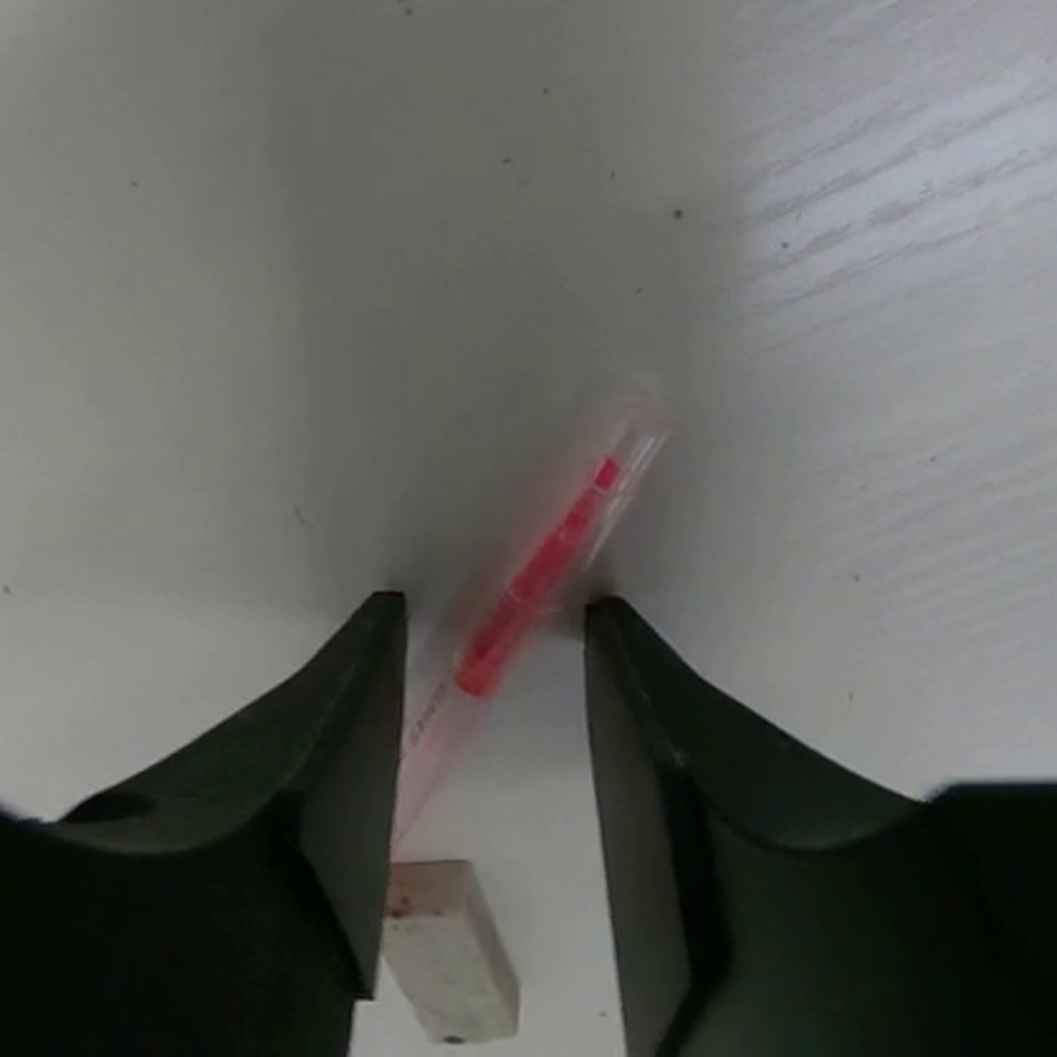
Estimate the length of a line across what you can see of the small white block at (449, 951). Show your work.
Actual size ≈ 2.1 cm
Edge pixels: (396, 973), (495, 933)
Apparent size = √((495 - 396)² + (973 - 933)²) = 107 px
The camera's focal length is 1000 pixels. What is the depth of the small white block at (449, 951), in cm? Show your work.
Depth = focal length × actual size / apparent size = 1000 × 2.1 / 107 = 19.6 cm
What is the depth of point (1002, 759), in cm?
16.2
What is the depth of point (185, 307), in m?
0.12
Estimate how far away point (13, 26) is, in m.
0.10
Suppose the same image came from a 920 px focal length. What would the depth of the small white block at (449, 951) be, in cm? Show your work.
Depth = focal length × actual size / apparent size = 920 × 2.1 / 107 = 18.1 cm
